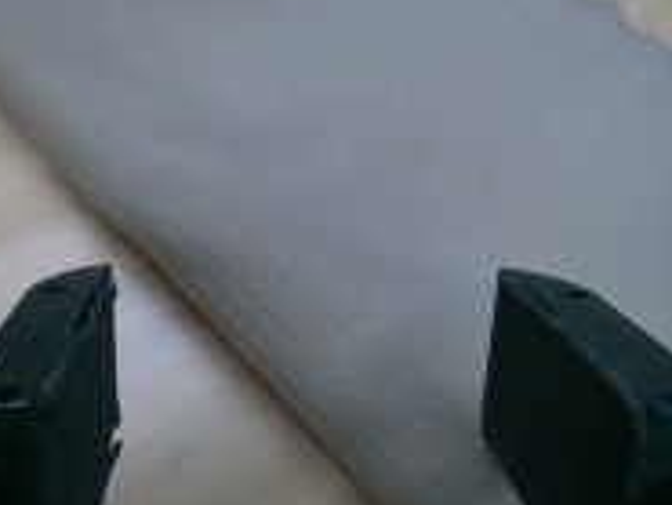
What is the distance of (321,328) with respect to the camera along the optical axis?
0.12 m

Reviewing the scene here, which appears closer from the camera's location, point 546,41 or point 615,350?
point 615,350

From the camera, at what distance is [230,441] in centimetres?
12.2

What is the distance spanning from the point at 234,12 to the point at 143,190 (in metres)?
0.05

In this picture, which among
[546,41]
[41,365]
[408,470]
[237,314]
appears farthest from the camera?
[546,41]

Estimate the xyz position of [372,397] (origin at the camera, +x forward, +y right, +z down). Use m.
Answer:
(0.112, 0.005, 0.021)

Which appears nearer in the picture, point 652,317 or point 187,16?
point 652,317

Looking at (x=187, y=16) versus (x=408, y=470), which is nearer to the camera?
(x=408, y=470)

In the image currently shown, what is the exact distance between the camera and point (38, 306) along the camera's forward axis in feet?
0.28

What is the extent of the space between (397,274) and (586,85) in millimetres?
72

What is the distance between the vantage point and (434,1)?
18.1 cm

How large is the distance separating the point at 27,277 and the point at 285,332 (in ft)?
0.15

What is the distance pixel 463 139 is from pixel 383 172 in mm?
19

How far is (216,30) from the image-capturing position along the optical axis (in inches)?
6.50

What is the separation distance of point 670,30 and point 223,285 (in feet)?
0.40

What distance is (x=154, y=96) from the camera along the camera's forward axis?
0.502 feet

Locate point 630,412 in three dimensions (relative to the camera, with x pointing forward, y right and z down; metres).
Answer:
(0.071, 0.025, 0.014)

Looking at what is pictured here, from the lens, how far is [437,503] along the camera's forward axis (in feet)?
0.34

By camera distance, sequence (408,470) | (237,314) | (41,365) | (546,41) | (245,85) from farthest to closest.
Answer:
(546,41)
(245,85)
(237,314)
(408,470)
(41,365)

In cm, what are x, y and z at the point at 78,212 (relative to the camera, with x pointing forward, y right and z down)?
(13.7, -4.6, -0.7)

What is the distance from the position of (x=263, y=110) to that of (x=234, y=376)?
56 millimetres

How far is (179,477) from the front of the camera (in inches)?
4.64

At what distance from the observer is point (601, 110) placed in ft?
0.57
